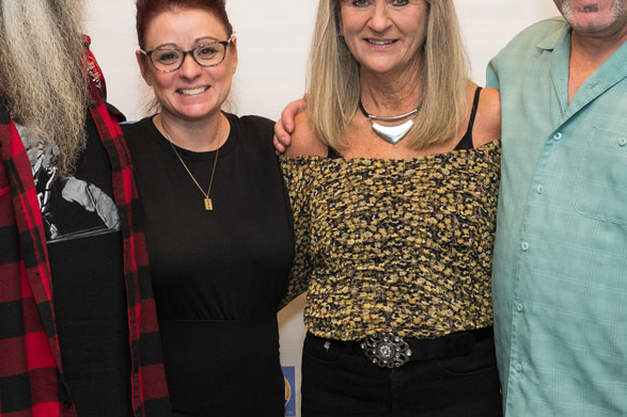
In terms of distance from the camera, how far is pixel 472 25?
2.78 m

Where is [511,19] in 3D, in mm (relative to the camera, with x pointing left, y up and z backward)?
(-547, 522, -2769)

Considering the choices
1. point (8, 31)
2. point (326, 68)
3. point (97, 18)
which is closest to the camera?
point (8, 31)

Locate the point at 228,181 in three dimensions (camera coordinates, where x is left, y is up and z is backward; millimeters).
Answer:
(168, 52, -1966)

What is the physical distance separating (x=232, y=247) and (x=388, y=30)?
20.7 inches

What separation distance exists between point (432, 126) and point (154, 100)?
62 centimetres

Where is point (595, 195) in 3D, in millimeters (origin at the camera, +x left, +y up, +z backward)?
(-484, 22, -1704)

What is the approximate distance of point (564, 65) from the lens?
1851 millimetres

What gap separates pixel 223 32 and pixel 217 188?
30 cm

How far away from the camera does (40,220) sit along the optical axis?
1615mm

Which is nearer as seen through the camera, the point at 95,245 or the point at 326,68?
the point at 95,245

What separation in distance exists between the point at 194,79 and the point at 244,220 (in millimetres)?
283

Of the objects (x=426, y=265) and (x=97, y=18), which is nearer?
(x=426, y=265)

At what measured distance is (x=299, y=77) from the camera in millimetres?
2803

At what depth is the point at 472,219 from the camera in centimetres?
191

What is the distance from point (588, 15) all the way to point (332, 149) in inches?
22.2

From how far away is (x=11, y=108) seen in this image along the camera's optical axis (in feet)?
5.47

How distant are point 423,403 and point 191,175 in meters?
0.63

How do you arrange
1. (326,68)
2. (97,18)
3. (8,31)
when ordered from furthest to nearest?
1. (97,18)
2. (326,68)
3. (8,31)

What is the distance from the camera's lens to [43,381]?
1635 millimetres

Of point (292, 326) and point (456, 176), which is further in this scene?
point (292, 326)

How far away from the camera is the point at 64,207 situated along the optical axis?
5.58ft

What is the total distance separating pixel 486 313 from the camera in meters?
1.92
